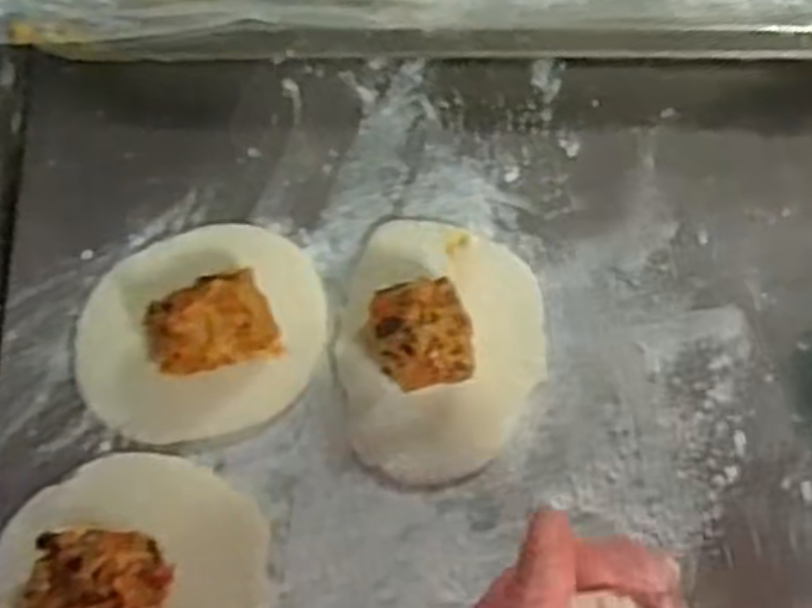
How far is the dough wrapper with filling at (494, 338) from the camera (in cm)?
42.4
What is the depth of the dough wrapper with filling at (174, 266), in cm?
42.4
